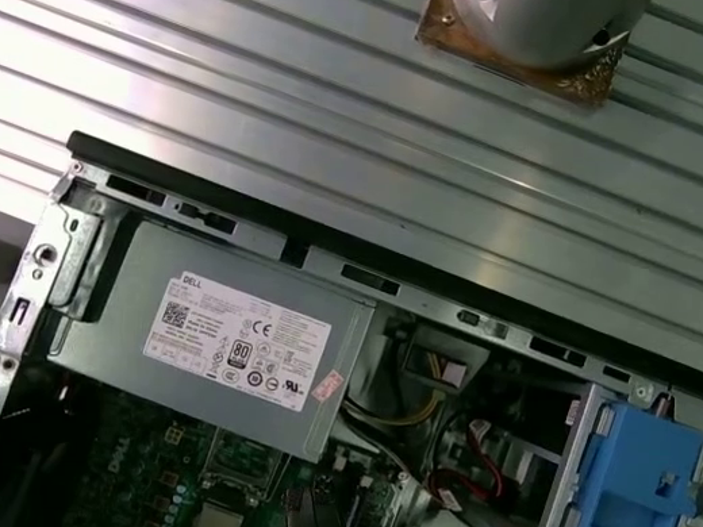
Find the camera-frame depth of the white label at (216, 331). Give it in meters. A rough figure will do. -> About 0.25 meters.
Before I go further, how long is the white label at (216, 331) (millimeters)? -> About 78 millimeters.
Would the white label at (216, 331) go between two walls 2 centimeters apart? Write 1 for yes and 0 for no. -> 0
